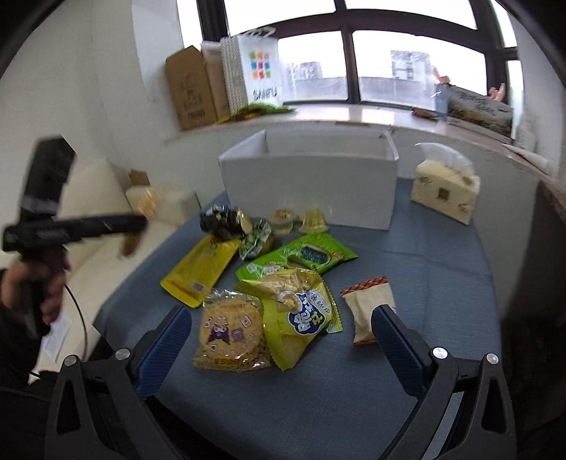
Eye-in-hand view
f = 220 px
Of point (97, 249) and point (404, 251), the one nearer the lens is point (404, 251).
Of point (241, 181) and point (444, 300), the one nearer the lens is point (444, 300).
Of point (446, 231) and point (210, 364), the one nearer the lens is point (210, 364).
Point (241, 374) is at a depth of 0.188 metres.
